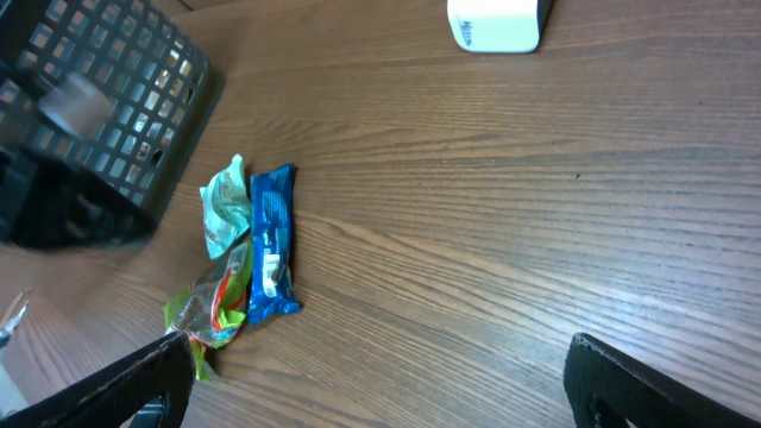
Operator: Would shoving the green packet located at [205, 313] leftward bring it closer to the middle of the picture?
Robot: no
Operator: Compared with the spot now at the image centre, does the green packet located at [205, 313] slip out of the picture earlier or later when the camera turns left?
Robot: later
